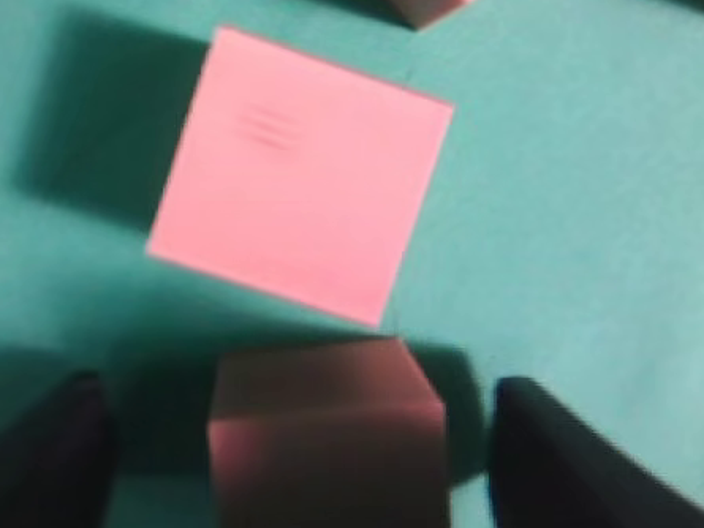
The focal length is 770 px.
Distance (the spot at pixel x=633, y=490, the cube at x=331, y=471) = 35 millimetres
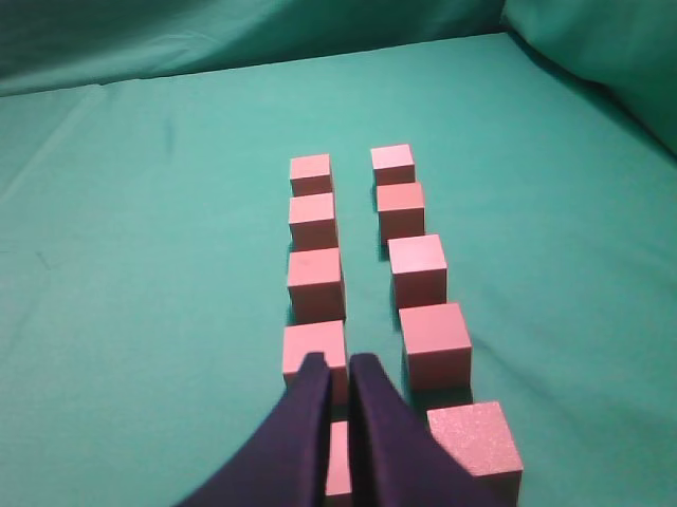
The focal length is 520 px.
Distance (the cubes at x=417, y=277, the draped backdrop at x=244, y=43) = 496 millimetres
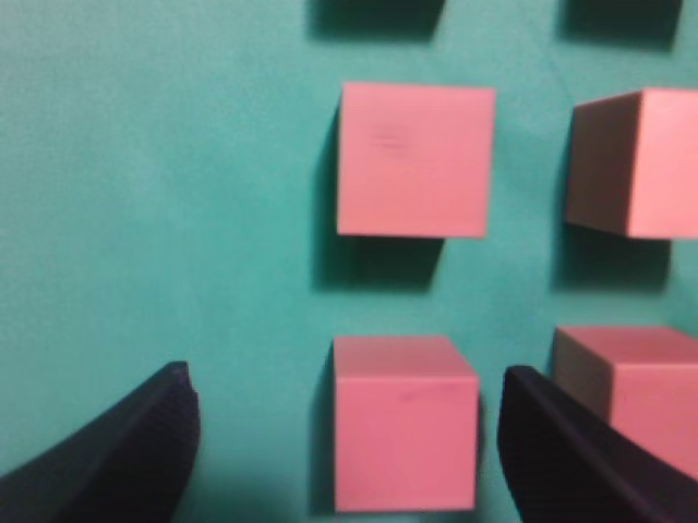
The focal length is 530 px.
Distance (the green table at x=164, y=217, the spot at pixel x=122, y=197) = 11 millimetres
